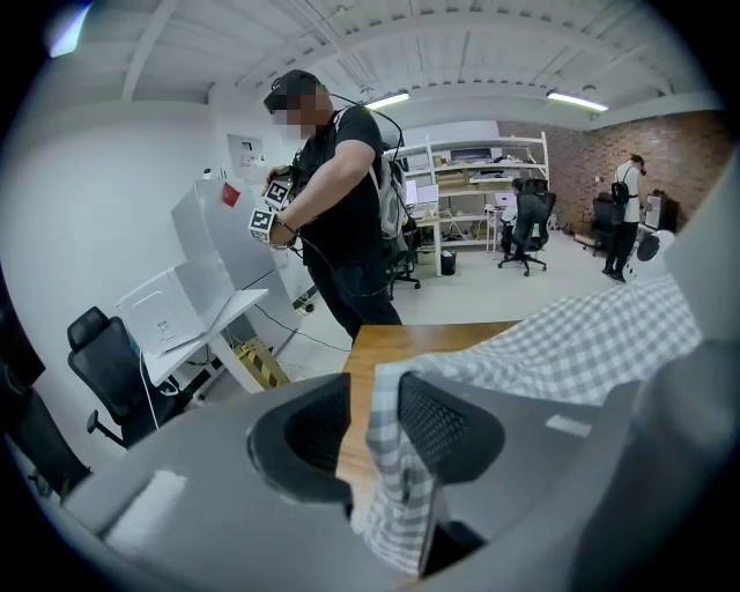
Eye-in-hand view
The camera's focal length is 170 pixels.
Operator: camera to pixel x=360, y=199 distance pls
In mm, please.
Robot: Its depth is about 635 mm.
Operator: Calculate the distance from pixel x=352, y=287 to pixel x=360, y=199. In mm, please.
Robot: Estimated: 365 mm.
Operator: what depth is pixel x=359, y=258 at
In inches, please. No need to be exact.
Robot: Close to 28 in.
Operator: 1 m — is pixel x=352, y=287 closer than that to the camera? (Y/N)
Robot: Y
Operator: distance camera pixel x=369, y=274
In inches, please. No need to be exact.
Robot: Around 29 in.
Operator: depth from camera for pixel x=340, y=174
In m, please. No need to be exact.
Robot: Approximately 0.46 m.
